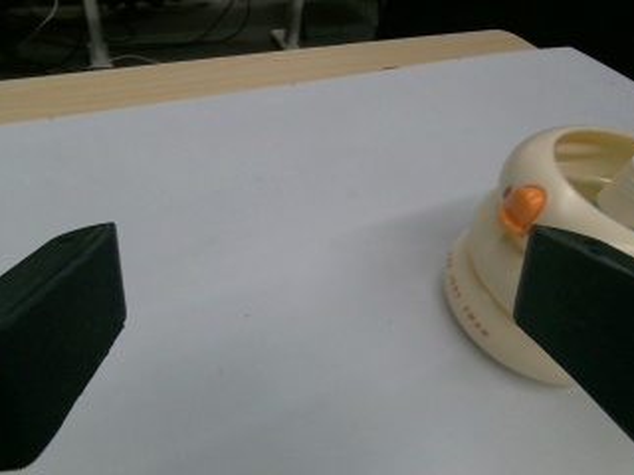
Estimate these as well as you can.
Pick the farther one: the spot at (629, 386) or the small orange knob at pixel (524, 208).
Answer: small orange knob at pixel (524, 208)
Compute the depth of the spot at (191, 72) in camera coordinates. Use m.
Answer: 0.407
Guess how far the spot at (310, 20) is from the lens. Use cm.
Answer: 199.0
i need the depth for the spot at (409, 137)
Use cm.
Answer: 35.8
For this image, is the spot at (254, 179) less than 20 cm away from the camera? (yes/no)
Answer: No.
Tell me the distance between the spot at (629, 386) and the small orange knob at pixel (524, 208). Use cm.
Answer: 11.5
